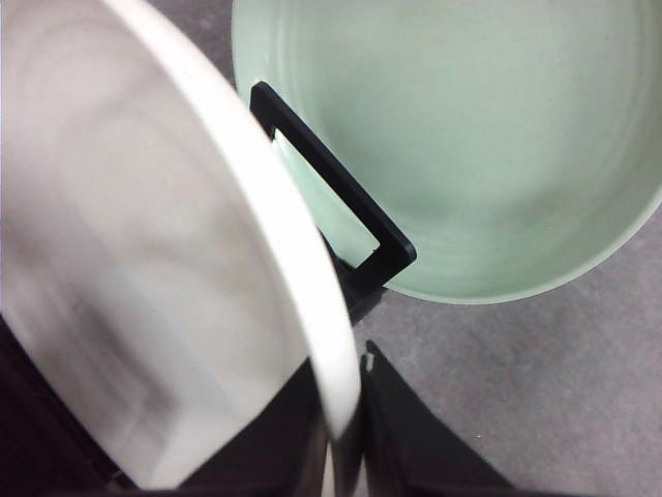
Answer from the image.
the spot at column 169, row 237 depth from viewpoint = 14.8 cm.
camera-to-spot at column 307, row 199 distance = 25.7 cm.
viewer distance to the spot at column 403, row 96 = 22.5 cm.
